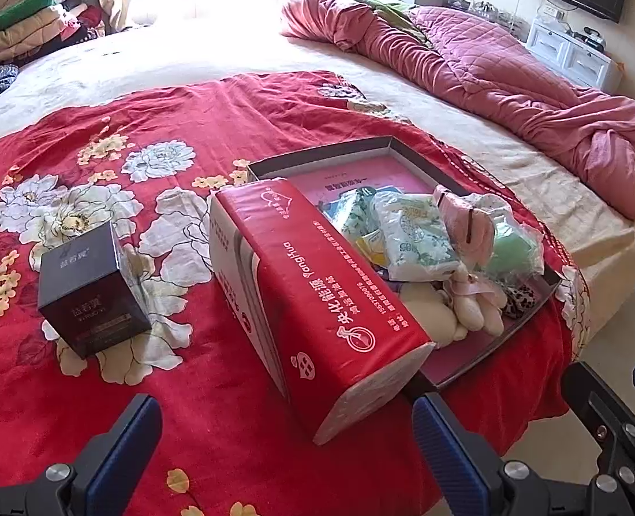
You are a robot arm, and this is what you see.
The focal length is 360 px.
How far is the surface at (372, 174) from where the picture was taken?
A) 54.3 inches B) 10.2 inches C) 17.8 inches D) 31.1 inches
C) 17.8 inches
For this image, determine the depth of the surface at (155, 145).
A) 9.3 inches B) 18.8 inches
B) 18.8 inches
The surface at (372, 174) and the surface at (571, 140): distance?
A) 21.4 inches B) 12.2 inches C) 37.5 inches
A) 21.4 inches
